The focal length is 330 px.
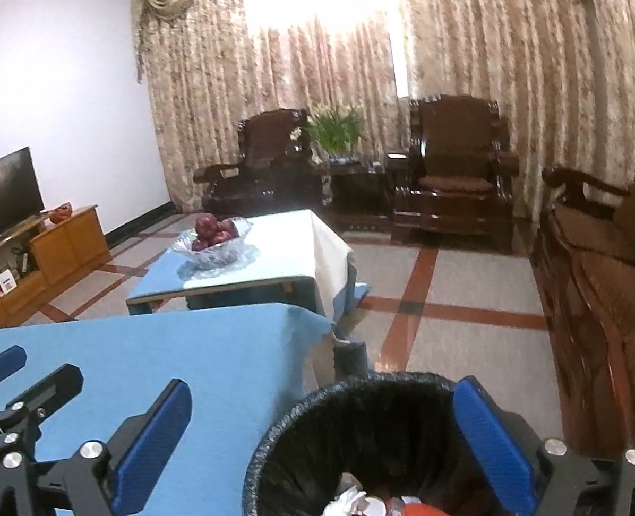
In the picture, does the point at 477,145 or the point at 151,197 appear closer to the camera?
the point at 477,145

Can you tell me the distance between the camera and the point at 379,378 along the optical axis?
428mm

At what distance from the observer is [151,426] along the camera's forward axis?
82 millimetres

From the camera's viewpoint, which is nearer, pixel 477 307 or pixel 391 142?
pixel 477 307

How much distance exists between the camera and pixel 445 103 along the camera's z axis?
2.19 meters

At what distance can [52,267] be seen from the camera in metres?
2.23

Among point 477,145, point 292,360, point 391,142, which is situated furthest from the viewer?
point 391,142

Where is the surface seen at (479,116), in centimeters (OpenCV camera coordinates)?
(120.7, -109.4, 208.0)

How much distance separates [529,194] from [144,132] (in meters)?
4.25

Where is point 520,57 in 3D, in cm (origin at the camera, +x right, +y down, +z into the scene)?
(155.0, -160.8, 181.4)

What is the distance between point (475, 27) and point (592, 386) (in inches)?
101.07

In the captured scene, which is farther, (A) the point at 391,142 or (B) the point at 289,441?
(A) the point at 391,142

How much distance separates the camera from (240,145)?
9.834 ft

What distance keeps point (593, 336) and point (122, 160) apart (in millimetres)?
4280

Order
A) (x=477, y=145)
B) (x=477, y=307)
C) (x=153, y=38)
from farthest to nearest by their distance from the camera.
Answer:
(x=153, y=38)
(x=477, y=145)
(x=477, y=307)

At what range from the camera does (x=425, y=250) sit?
1.97 m

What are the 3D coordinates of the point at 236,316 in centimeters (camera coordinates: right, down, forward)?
(-17.8, 12.6, 68.7)

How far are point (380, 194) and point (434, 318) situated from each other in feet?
3.87

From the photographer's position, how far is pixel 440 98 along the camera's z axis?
2208 mm

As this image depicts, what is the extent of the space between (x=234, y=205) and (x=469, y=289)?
1.83 meters

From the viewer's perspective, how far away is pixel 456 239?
2.06 metres

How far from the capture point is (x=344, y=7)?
7.217 ft

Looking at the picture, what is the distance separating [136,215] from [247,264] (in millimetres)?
3334
